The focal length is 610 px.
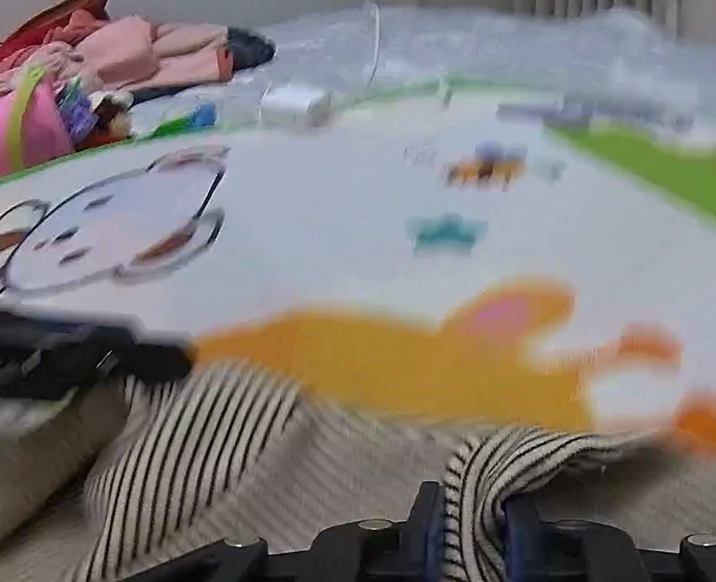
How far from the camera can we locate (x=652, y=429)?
16.8 cm

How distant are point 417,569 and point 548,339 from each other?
15.9 centimetres

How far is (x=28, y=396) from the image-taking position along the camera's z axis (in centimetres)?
15.6

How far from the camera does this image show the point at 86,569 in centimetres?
13.0

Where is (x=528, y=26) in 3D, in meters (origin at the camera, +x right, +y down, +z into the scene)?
(0.298, -0.504, 1.030)

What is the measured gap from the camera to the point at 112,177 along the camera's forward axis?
484 mm

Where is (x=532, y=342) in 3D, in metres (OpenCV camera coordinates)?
(0.066, 0.019, 0.224)

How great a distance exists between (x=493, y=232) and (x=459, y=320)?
88mm

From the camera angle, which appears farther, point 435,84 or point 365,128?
point 435,84

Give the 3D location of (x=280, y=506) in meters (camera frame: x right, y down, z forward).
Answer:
(-0.020, 0.050, 0.136)

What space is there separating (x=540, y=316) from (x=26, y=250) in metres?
0.357

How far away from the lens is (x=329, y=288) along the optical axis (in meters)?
0.282

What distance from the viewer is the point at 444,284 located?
27.3 cm

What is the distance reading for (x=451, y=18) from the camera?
118.8cm

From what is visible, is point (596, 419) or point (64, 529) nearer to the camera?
point (64, 529)

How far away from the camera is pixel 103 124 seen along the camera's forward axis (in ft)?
1.890

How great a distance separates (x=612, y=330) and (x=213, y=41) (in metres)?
0.861

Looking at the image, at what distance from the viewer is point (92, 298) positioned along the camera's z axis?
311mm

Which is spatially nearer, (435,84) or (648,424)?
(648,424)

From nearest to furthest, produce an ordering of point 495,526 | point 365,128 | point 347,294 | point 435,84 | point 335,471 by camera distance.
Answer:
point 495,526 → point 335,471 → point 347,294 → point 365,128 → point 435,84

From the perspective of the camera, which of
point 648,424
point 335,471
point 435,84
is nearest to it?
point 335,471

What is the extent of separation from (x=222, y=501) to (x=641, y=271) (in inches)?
8.60

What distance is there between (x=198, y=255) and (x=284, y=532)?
0.224 m
